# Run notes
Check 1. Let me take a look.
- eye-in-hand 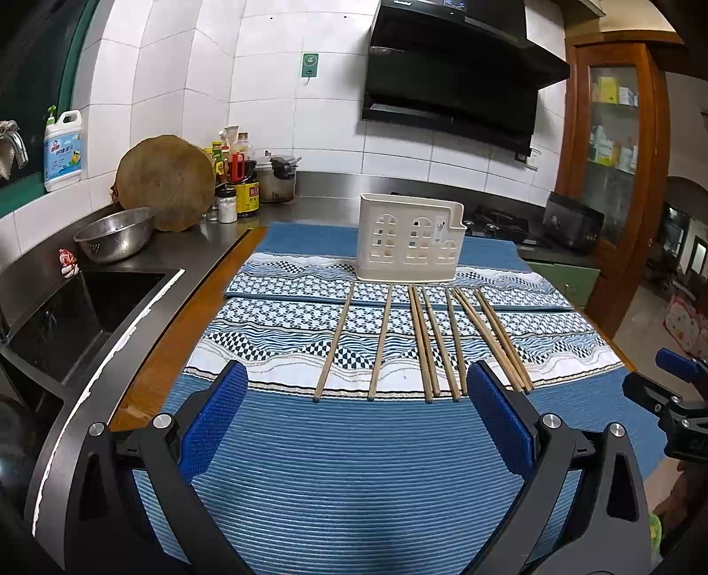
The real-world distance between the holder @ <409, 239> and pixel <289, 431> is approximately 13.5 inches.
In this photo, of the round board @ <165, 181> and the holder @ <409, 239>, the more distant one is the round board.
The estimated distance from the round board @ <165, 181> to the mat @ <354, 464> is 33.1 inches.
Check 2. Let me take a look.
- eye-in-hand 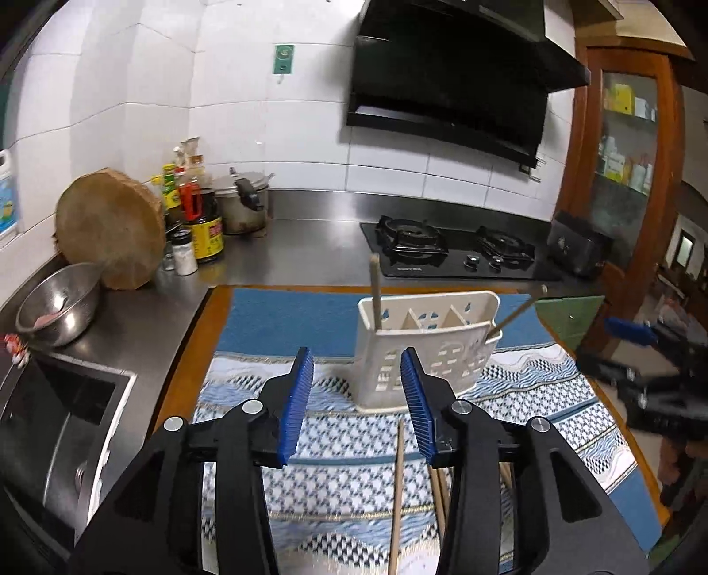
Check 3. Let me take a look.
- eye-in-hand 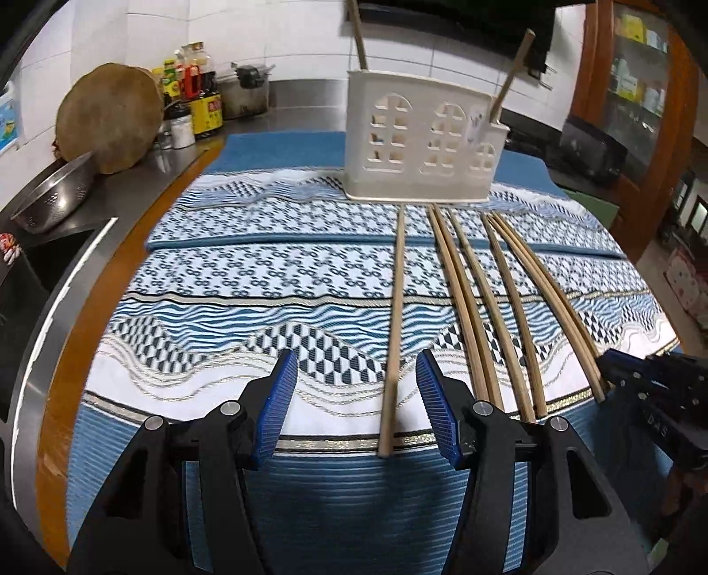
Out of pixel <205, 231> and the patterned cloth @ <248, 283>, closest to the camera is the patterned cloth @ <248, 283>.
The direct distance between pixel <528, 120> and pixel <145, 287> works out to 59.0 inches.
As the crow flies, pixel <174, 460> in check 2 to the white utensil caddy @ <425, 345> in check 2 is 10.2 inches.
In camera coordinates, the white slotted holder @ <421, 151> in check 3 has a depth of 10.0 inches.
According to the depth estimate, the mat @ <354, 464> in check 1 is 7.7 inches from the camera.
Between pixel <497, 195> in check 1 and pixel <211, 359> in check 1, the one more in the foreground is pixel <211, 359> in check 1.
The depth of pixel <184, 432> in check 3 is 2.5 inches.
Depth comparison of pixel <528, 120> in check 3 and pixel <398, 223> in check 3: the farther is pixel <528, 120> in check 3.
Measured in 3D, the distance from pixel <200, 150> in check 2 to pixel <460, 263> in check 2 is 41.6 inches.
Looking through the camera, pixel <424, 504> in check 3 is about 4.0 inches away.
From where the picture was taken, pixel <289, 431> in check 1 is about 8.6 inches away.
